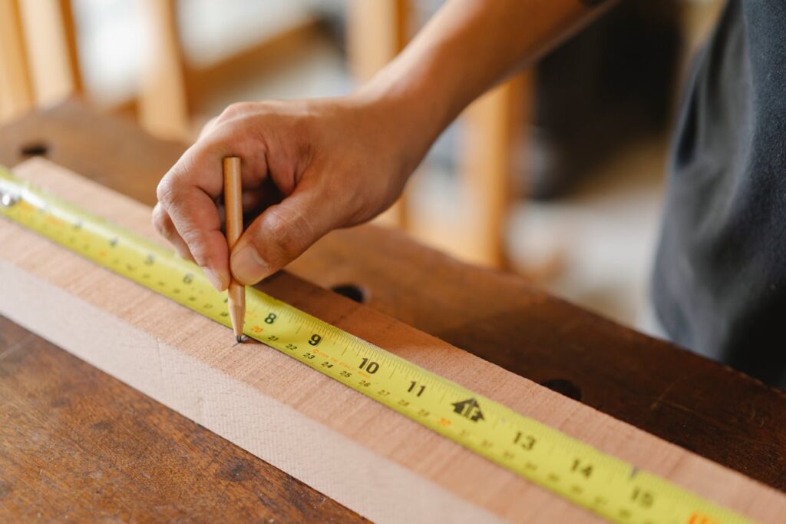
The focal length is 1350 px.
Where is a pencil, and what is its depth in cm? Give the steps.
Pixel: (233, 237)
Endpoints: (232, 157), (238, 340)
Apparent span = sqrt((238 - 232)**2 + (340 - 157)**2) = 183 px
Real span ~ 8.7 cm
Distance = focal length * real span / apparent span = 1350 * 8.7 / 183 = 64.2 cm
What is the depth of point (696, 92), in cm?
77.6
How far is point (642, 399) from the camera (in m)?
0.663
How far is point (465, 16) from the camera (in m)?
0.733
